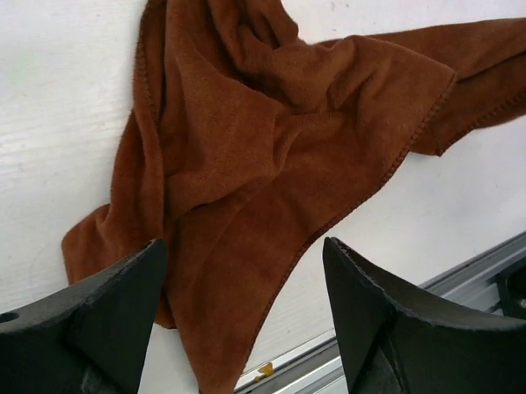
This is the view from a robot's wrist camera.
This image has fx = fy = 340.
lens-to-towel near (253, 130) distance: 22.5 cm.
